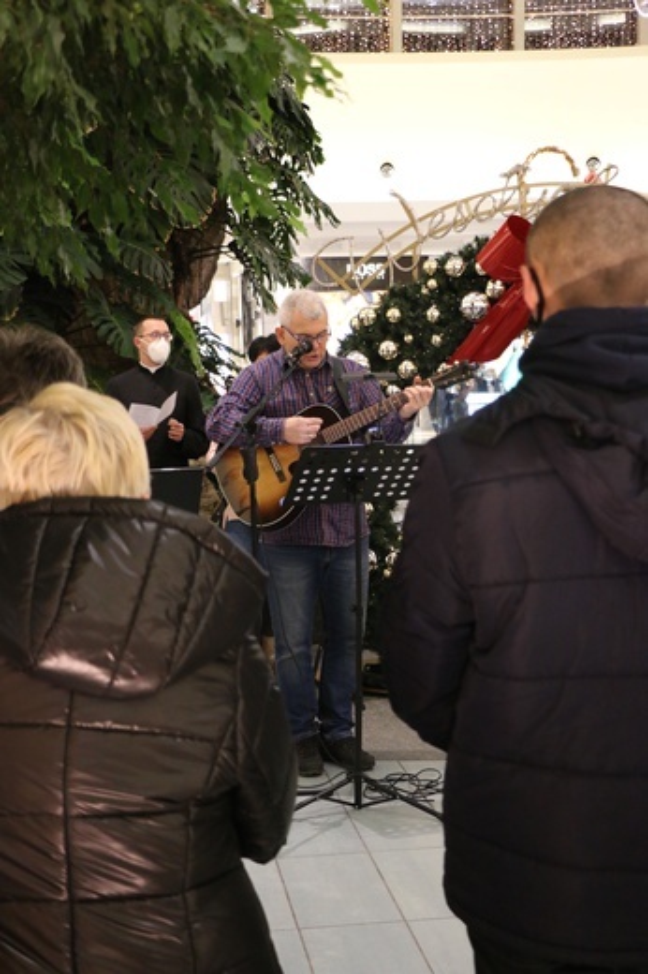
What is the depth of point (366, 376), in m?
5.629
